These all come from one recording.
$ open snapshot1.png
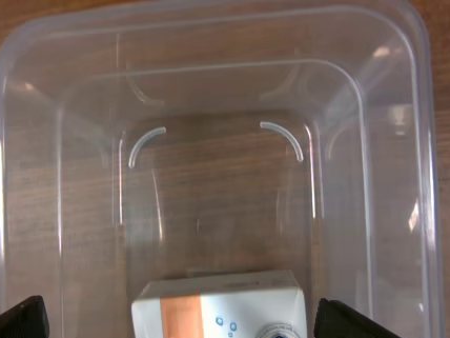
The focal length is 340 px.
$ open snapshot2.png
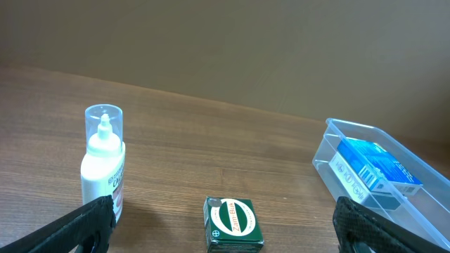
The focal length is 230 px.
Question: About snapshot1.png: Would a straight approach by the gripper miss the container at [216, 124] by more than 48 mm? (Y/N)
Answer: N

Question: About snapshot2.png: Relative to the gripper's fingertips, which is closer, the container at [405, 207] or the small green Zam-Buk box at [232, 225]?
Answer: the small green Zam-Buk box

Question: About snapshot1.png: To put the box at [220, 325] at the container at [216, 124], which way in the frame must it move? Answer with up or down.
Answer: up

